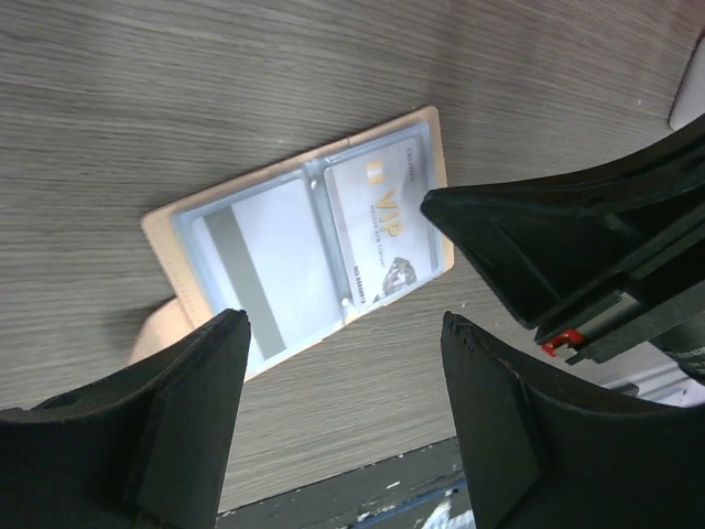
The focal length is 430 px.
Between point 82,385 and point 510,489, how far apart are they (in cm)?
18.6

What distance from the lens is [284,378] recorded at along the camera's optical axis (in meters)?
0.250

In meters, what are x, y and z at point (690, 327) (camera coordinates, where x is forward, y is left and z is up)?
(0.156, -0.123, -0.022)

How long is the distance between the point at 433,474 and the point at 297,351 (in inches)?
8.51

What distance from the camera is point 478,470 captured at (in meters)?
0.108

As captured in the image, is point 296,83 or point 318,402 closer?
point 296,83

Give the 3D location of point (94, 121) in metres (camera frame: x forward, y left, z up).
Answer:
(0.159, 0.096, 0.054)

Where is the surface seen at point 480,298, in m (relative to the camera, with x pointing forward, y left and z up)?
(0.318, -0.093, -0.023)

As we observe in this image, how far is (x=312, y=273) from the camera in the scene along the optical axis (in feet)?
0.740

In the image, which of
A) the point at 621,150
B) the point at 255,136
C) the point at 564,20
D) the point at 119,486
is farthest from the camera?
the point at 621,150

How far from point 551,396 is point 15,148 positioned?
0.597ft

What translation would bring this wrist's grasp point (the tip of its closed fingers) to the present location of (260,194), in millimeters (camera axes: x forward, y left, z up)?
(52, 40, 52)

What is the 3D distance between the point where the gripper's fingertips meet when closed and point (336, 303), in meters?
0.090

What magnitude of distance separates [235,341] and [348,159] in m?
0.119

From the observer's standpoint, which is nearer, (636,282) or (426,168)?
(636,282)

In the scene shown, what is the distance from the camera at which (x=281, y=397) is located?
255 millimetres

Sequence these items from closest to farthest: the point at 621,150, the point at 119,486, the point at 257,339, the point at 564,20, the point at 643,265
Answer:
the point at 119,486
the point at 643,265
the point at 257,339
the point at 564,20
the point at 621,150

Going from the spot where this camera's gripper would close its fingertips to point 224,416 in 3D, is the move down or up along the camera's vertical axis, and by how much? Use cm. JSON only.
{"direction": "down", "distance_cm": 2.3}

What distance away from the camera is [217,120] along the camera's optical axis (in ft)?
0.593

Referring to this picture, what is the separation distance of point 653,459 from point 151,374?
87mm

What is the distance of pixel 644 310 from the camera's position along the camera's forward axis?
15.6 centimetres

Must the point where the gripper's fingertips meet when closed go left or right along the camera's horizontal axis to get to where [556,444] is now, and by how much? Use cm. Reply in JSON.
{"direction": "right", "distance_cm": 3.5}

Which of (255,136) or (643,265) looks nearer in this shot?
(643,265)

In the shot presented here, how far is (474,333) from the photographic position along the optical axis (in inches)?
4.49

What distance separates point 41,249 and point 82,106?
0.057 meters

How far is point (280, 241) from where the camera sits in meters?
0.211

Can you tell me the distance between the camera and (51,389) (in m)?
0.186
